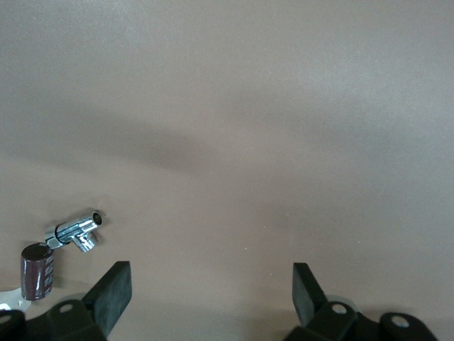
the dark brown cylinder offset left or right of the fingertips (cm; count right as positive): -20
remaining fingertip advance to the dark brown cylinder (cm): 13
